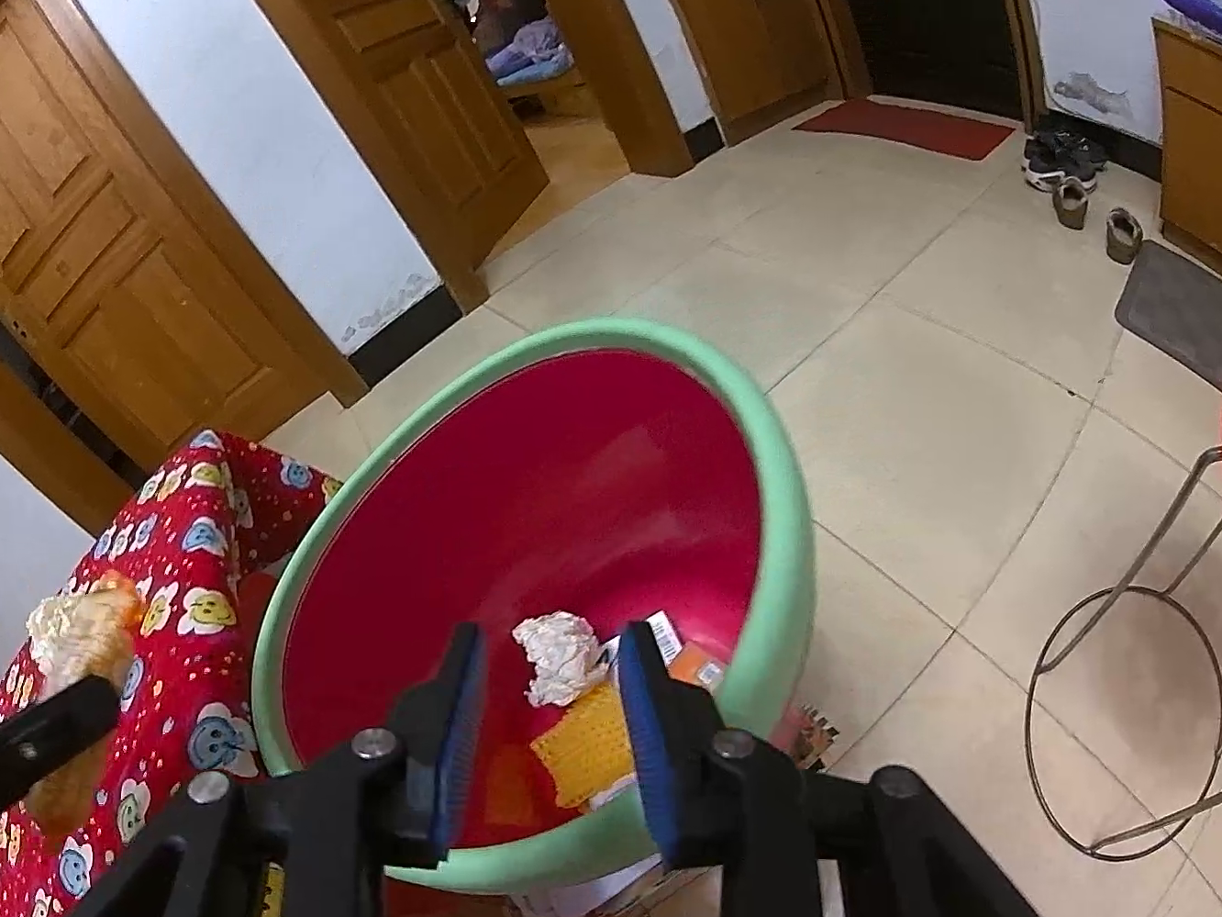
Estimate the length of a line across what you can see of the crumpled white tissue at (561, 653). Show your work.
Physical size: about 6.4 cm
Edges: (552, 613), (573, 702)
Apparent size = sqrt((573 - 552)^2 + (702 - 613)^2) = 91 px
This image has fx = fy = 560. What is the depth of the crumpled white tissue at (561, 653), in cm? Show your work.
Depth = focal length * physical size / apparent size = 560 * 6.4 / 91 = 39.4 cm
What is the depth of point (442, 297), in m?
1.541
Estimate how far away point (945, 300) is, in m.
0.852
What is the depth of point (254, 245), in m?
1.205
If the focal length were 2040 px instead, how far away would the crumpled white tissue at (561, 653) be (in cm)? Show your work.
Depth = focal length * physical size / apparent size = 2040 * 6.4 / 91 = 143.5 cm
